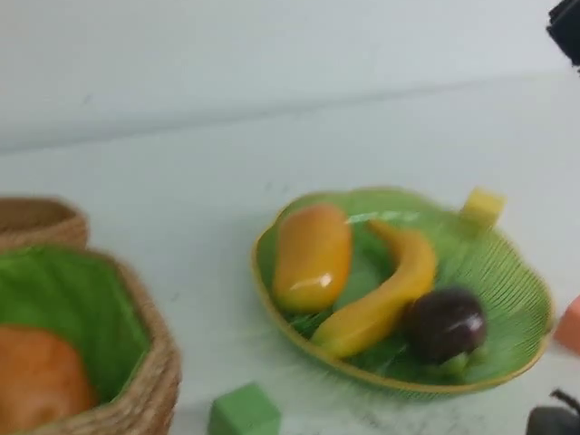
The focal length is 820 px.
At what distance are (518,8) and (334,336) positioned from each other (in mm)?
619

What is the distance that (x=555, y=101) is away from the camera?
1097 mm

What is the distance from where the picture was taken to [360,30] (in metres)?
0.933

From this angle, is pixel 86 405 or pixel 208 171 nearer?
pixel 86 405

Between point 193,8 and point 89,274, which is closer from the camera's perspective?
point 89,274

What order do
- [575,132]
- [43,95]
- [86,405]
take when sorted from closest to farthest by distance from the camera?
[86,405], [43,95], [575,132]

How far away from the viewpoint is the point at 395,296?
0.610 meters

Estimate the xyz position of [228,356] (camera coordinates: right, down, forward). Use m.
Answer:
(-0.045, 0.103, 0.601)

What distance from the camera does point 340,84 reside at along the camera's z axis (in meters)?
0.973

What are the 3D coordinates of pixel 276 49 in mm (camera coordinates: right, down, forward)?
(-14, -181, 892)

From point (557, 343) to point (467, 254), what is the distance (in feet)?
0.337

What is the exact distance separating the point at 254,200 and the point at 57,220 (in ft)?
0.767

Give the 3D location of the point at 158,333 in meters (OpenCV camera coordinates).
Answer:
(-0.070, 0.061, 0.427)

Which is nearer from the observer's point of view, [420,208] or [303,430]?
[303,430]

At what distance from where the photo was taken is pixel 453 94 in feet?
3.495

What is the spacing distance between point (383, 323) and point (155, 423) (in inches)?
9.40

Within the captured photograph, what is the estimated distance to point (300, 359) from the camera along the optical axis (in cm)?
61.0

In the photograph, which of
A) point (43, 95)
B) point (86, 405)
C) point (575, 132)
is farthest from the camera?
point (575, 132)

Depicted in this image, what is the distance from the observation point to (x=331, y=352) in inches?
22.93

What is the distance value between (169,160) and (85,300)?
1.194ft

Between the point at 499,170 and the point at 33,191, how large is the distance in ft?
1.616

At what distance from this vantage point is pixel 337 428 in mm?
559

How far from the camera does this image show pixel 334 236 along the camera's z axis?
0.645m
